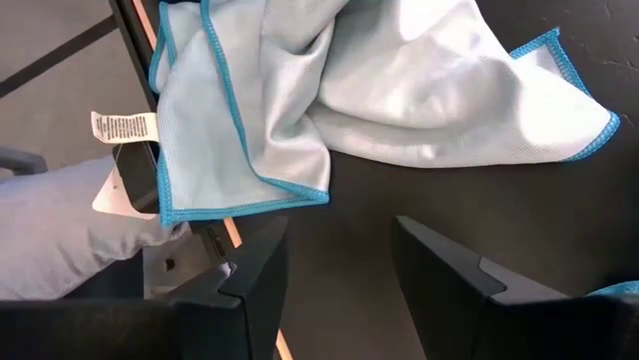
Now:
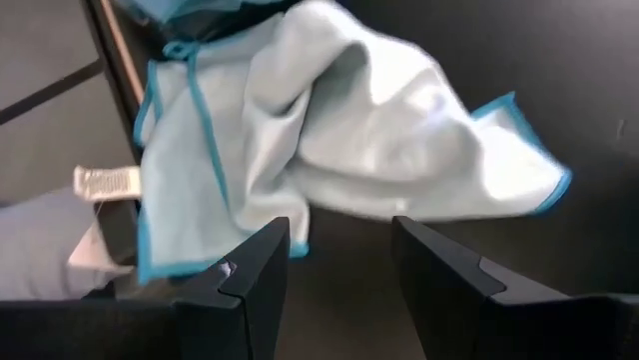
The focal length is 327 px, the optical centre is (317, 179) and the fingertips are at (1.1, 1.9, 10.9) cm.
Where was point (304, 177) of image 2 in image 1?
[326, 122]
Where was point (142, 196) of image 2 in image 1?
[159, 141]
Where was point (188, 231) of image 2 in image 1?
[207, 177]
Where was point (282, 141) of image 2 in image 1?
[302, 84]
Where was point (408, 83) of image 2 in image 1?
[442, 17]
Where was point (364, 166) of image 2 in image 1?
[389, 111]
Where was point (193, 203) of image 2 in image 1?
[211, 150]
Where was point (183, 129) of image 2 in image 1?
[197, 73]
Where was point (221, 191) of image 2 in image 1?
[239, 137]
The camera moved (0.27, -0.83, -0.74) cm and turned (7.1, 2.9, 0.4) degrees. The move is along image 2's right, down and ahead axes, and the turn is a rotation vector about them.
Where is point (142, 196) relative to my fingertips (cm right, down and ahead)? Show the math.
In image 1: (159, 141)
Lens distortion: small
Without the rotation = (159, 141) rotated by (-7.1, -2.9, -0.4) degrees = (139, 182)
Shift in y = 182 - 196 = -14 px
Pixels from centre = 182 - 179 = 3 px
Depth = (focal length * move down - pixels from centre * move ahead) / shift = (327 * (-0.83) - 3 * (-0.74)) / (-14) = (-271.41 - (-2.22)) / (-14) = -269.19 / (-14) = 19.2 cm
Right of the camera = (x - centre x) * depth / focal length = (142 - 317) * 19.2 / 327 = -10.3 cm
Down from the camera = (y - centre y) * depth / focal length = (196 - 179) * 19.2 / 327 = 1.0 cm
From the fingertips = (right, down, depth) - fingertips = (-10.3, 1.0, 19.2) - (1.1, 1.9, 10.9) = (-11.4, -0.9, 8.3) cm
Would closing now pinch that exact spot? no
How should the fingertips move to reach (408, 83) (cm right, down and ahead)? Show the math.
In image 1: (442, 17)
Lens distortion: small
Without the rotation = (442, 17) rotated by (-7.1, -2.9, -0.4) degrees = (417, 66)
Shift in y = 66 - 83 = -17 px
Pixels from centre = 66 - 179 = -113 px
Depth = (focal length * move down - pixels from centre * move ahead) / shift = (327 * (-0.83) - (-113) * (-0.74)) / (-17) = (-271.41 - 83.62) / (-17) = -355.03 / (-17) = 20.9 cm
Right of the camera = (x - centre x) * depth / focal length = (408 - 317) * 20.9 / 327 = 5.8 cm
Down from the camera = (y - centre y) * depth / focal length = (83 - 179) * 20.9 / 327 = -6.1 cm
From the fingertips = (right, down, depth) - fingertips = (5.8, -6.1, 20.9) - (1.1, 1.9, 10.9) = (4.7, -8.0, 10.0) cm
Would closing now pinch that exact spot? no
